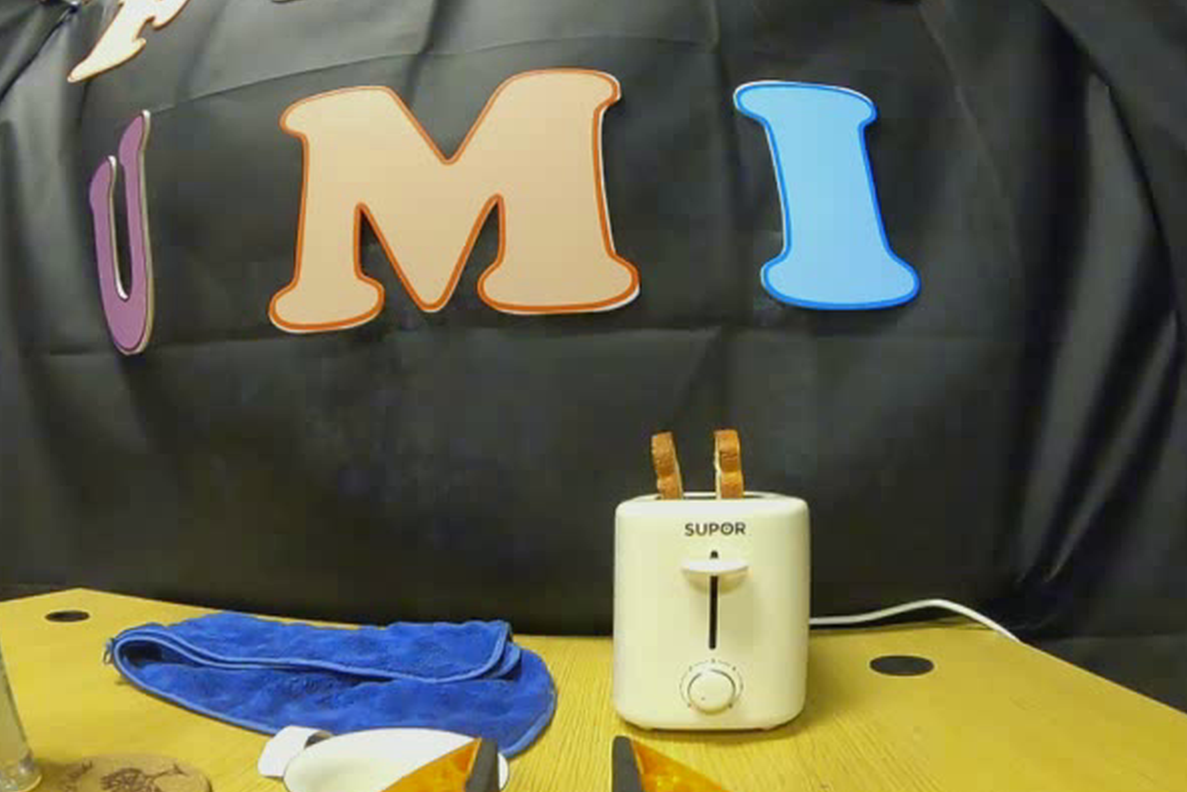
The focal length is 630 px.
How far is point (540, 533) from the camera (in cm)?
64.9
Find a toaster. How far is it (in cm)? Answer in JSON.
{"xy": [708, 551], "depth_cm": 38.1}
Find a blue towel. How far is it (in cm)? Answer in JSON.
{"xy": [254, 671], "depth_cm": 44.6}
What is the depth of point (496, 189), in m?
0.604
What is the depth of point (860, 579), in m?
0.601
